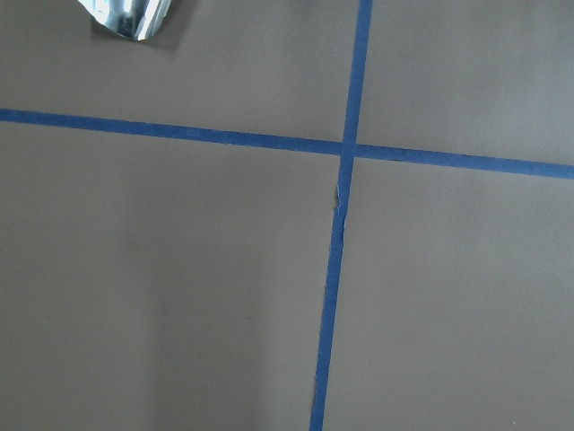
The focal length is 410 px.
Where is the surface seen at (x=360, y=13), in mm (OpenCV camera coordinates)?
(55, -152, 315)

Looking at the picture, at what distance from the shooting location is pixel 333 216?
321 mm

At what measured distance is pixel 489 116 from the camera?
1.030 feet

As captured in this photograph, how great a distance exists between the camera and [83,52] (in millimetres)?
326

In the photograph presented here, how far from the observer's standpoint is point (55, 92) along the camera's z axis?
1.076 ft

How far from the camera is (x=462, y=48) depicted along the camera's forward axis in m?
0.313

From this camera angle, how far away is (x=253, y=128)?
32.2cm

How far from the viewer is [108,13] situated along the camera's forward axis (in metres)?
0.309

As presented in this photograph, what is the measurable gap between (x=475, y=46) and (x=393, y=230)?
5.98 inches

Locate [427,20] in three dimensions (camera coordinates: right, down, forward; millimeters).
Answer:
(105, -147, 313)

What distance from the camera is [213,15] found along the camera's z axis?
32.0 cm

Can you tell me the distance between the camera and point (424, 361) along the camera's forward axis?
12.68 inches

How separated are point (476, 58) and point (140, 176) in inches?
10.78

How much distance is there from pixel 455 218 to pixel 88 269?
0.291 m

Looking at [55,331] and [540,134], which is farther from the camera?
[55,331]

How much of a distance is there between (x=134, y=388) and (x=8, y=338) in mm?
112

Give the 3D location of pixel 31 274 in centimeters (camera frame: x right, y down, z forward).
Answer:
(-20.7, 4.8, 33.4)

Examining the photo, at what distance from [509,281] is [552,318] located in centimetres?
4.4

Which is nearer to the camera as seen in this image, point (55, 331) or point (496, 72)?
point (496, 72)

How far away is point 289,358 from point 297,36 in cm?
25.0
